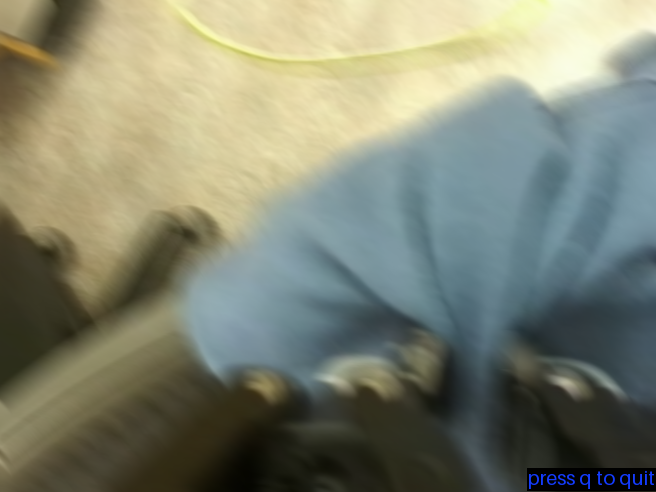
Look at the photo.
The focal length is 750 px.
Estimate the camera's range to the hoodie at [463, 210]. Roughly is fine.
6 inches
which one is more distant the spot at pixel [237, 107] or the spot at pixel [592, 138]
the spot at pixel [237, 107]
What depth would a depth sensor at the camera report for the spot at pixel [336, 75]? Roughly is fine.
50 inches
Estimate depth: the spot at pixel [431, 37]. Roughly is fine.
48 inches
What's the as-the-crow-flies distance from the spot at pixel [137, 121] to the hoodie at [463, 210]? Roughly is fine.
54 inches
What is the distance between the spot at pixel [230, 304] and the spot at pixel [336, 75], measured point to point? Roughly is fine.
45 inches
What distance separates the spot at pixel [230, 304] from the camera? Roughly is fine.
7 inches
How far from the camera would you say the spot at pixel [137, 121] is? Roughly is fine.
57 inches
